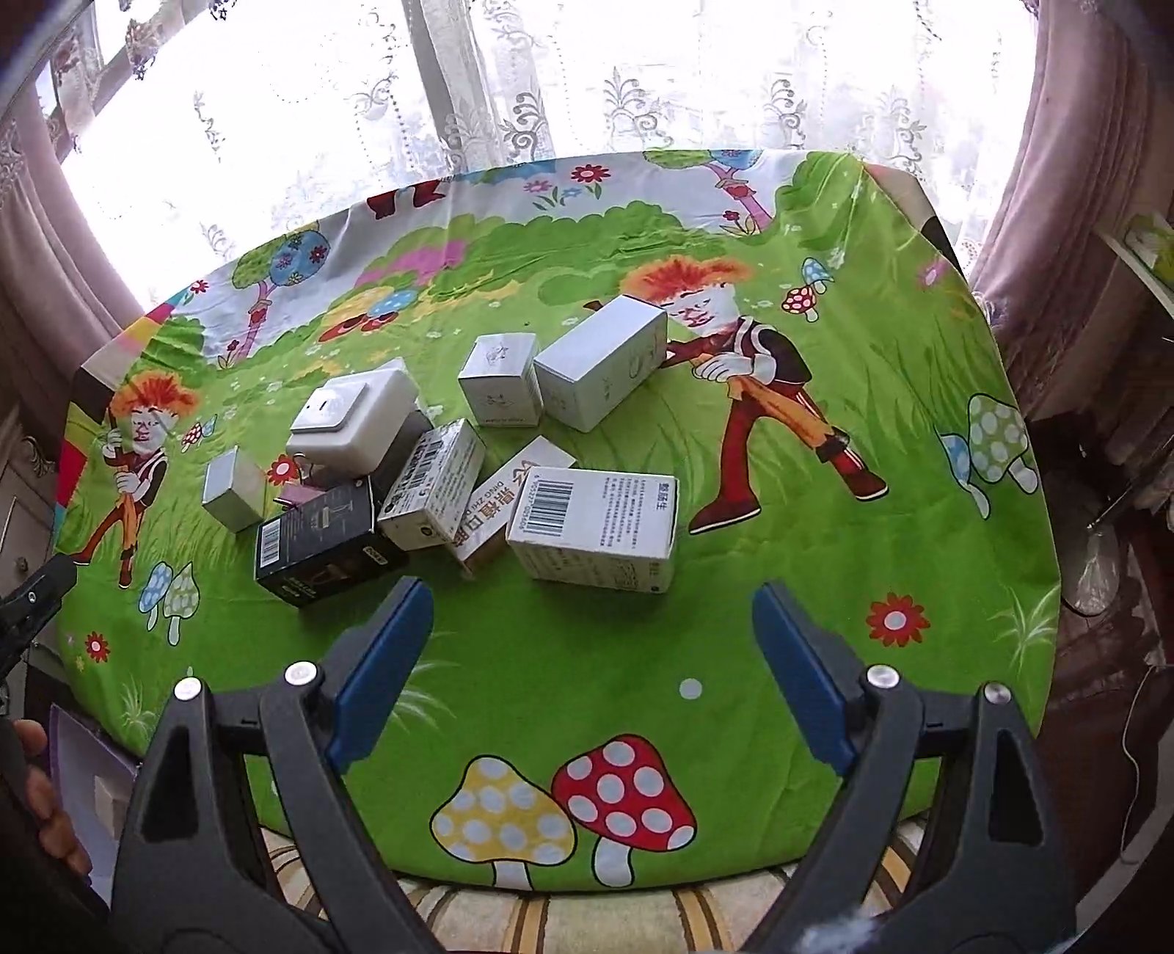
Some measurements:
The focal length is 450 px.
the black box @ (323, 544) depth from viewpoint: 19.1 centimetres.
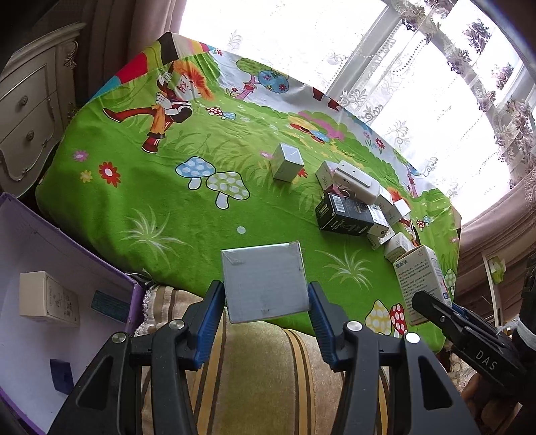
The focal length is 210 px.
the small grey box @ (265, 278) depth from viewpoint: 10.5 centimetres.
